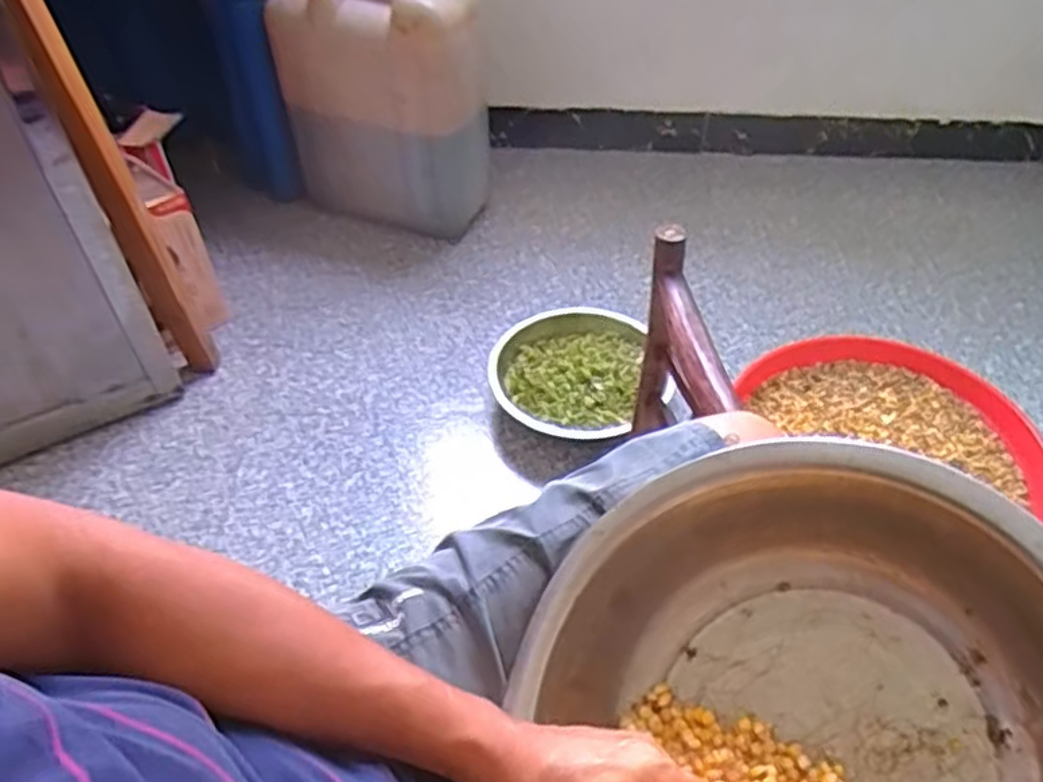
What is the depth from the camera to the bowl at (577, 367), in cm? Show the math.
Edges: (487, 374), (641, 374)
Real span across the view ≈ 23.6 cm
Span in pixels = 641 - 487 = 154 px
Focal length ≈ 800 px
Depth = focal length × real span / span in pixels = 800 × 23.6 / 154 = 122.6 cm
